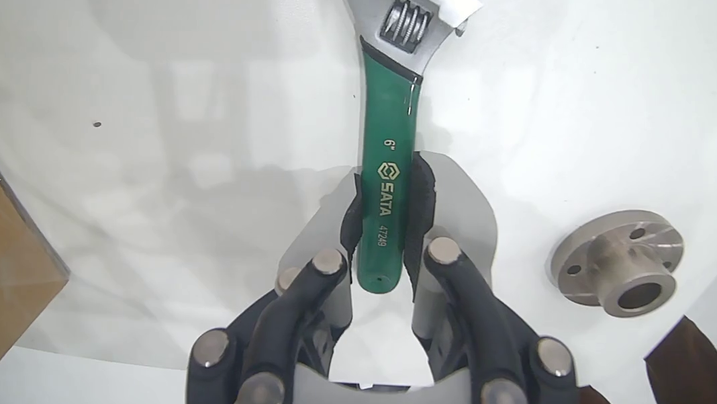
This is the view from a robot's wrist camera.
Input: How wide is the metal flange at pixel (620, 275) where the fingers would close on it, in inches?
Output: 1.8
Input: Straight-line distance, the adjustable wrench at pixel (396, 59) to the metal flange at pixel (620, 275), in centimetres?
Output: 12.3
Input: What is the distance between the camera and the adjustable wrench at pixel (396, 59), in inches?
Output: 3.6
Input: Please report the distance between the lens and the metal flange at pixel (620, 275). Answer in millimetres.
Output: 125
